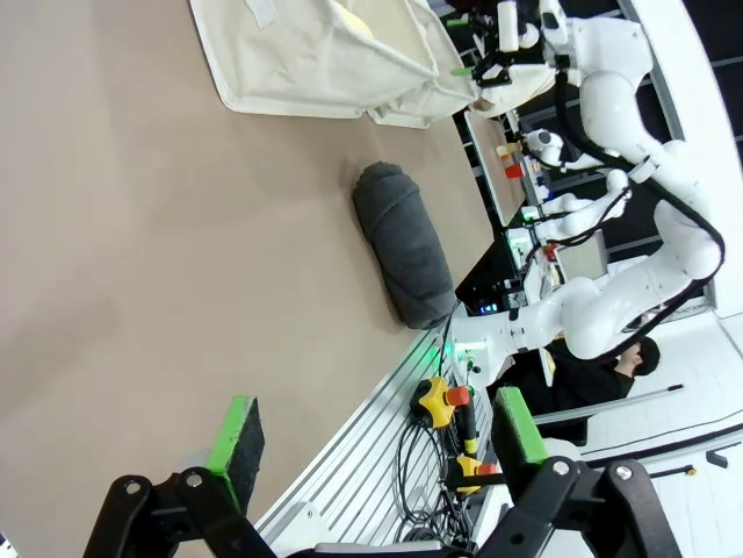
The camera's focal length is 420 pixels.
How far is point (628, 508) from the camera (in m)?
0.076
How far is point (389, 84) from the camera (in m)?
0.455
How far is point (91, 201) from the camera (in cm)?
22.1
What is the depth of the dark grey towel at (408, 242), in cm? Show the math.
True size ~ 7.8 cm
Edges: (376, 256), (436, 232)
Size in the image = sqrt((436 - 376)**2 + (256 - 232)**2) = 65 px
Depth = focal length * true size / size in the image = 420 * 7.8 / 65 = 50.4 cm
